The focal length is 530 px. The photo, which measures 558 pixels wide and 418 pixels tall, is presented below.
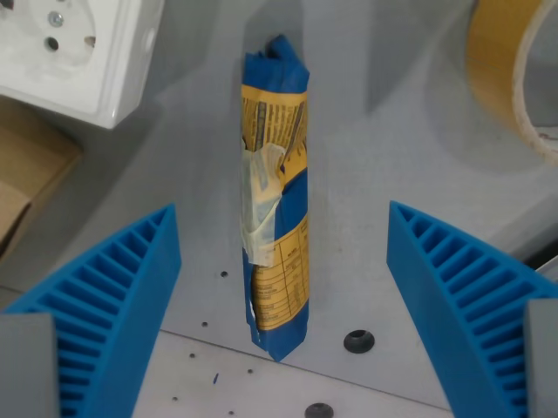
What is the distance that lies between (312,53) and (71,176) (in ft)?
0.423

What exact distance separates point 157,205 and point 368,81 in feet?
0.388

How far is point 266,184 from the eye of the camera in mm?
222

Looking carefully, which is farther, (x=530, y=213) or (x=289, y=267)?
(x=530, y=213)

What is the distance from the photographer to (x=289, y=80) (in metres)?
0.202

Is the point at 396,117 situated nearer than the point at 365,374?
Yes

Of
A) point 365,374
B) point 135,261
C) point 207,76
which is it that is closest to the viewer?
point 135,261

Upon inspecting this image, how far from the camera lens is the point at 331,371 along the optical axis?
1.038 feet

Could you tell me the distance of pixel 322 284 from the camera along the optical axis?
288 mm

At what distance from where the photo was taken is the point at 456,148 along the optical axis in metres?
0.254

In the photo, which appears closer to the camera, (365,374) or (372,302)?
(372,302)

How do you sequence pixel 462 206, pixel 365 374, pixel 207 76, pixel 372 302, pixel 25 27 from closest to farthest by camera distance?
pixel 25 27
pixel 207 76
pixel 462 206
pixel 372 302
pixel 365 374

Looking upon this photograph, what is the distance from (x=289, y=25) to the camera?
22.6cm

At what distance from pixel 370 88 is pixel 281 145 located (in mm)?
54

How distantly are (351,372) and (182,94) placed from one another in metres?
0.189

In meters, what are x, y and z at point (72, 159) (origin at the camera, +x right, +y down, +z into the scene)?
(-0.092, -0.025, 0.235)

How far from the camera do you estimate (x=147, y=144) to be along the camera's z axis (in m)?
0.250

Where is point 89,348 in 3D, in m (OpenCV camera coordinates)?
(-0.035, 0.025, 0.098)

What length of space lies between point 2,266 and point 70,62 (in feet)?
0.454

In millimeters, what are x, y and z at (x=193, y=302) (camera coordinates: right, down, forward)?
(-48, 48, 291)

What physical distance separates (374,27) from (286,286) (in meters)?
0.123

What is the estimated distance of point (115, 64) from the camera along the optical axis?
18.9 cm

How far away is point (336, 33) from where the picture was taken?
0.749 feet
